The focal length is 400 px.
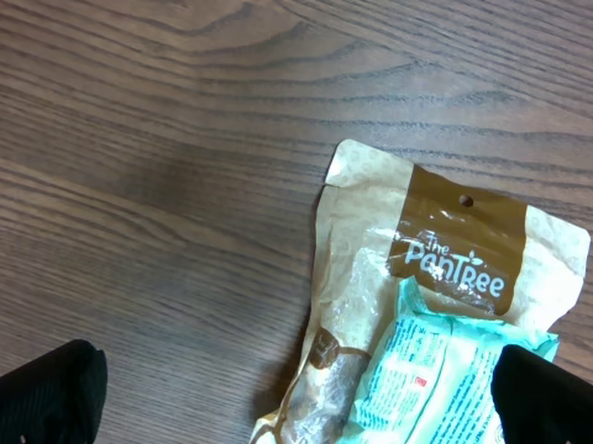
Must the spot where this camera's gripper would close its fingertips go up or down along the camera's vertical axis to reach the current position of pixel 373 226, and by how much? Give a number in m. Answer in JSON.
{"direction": "up", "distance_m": 0.032}

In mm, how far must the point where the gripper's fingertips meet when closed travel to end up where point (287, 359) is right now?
164

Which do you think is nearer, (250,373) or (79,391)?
(79,391)

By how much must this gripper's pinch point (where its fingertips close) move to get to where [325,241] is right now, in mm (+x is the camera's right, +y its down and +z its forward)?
(18, -24, 126)

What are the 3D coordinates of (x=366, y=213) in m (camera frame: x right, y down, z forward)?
(0.037, -0.004, 0.214)

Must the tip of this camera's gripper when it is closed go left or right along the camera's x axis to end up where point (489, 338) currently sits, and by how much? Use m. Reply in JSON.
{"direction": "right", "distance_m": 0.092}

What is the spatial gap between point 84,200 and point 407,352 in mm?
196

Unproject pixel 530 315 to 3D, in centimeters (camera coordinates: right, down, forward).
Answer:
(12.6, 5.0, 21.6)

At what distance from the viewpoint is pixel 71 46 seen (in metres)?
0.21

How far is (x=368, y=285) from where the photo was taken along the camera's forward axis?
0.21m

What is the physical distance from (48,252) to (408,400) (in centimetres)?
22.0

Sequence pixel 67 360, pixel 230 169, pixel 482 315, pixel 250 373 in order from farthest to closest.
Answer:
pixel 250 373 > pixel 230 169 > pixel 482 315 > pixel 67 360

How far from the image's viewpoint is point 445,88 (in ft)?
0.72

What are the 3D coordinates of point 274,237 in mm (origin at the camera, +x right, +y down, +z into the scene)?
(-13, 9, 235)

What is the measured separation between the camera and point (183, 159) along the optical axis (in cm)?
22.6

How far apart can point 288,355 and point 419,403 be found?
0.276 ft

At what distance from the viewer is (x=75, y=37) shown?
0.702ft

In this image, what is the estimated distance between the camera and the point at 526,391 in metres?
0.08

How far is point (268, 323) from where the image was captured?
246 mm

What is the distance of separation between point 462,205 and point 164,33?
186mm

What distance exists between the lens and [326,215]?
0.723 feet

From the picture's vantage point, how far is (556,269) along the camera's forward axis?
21.9 centimetres

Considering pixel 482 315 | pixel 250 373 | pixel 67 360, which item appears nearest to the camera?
pixel 67 360

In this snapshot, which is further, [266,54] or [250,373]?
[250,373]

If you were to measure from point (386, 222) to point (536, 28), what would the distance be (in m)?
0.13

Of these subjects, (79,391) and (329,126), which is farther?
(329,126)

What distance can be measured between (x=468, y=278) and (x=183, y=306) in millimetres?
164
